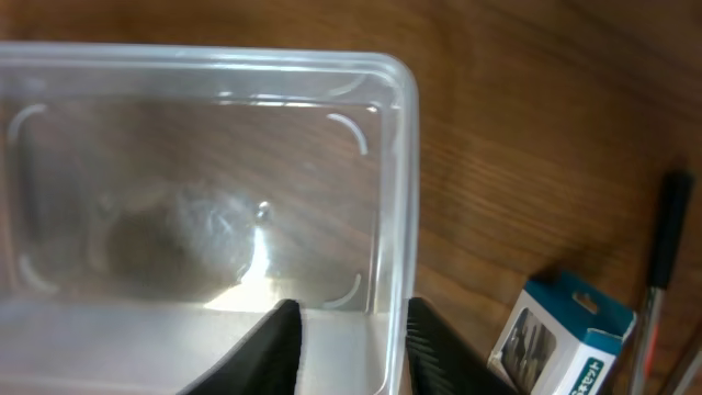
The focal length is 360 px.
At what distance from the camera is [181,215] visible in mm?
271

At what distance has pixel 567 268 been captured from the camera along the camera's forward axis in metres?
0.26

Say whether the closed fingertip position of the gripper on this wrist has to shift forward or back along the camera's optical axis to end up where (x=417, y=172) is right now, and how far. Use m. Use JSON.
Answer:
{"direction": "forward", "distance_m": 0.163}

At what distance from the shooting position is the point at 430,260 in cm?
26.7

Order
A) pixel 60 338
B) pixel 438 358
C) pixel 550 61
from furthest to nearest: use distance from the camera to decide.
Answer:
1. pixel 60 338
2. pixel 550 61
3. pixel 438 358

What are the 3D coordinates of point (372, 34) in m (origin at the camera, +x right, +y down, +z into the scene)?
(0.017, -0.112, 0.246)

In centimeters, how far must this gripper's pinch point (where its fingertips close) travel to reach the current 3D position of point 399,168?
17.6

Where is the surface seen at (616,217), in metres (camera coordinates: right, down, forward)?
(0.195, 0.016, 0.255)

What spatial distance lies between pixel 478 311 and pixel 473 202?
84 mm

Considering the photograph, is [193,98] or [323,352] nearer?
[193,98]

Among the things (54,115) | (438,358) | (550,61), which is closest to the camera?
(438,358)

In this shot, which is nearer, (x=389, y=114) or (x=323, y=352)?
(x=389, y=114)

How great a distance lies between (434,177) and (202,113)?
17.6cm

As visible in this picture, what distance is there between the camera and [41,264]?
11.14 inches

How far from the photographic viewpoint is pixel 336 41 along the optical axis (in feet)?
0.81

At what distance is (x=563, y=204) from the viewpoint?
0.26 metres

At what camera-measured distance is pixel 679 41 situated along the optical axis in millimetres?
237

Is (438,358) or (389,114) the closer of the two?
(438,358)

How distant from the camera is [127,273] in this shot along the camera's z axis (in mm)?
280

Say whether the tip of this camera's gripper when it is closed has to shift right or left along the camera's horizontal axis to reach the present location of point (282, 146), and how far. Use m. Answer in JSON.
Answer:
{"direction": "left", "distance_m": 0.047}

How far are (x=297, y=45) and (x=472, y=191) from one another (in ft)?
0.53

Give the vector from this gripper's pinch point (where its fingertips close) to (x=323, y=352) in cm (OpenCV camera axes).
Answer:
(-1.9, 9.0, 18.7)

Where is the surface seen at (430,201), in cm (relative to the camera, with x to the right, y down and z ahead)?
(6.1, 0.4, 26.1)

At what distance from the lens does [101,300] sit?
0.28 meters

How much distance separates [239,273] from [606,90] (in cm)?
29.6

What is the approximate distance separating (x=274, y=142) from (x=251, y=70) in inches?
2.07

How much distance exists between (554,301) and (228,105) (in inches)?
10.31
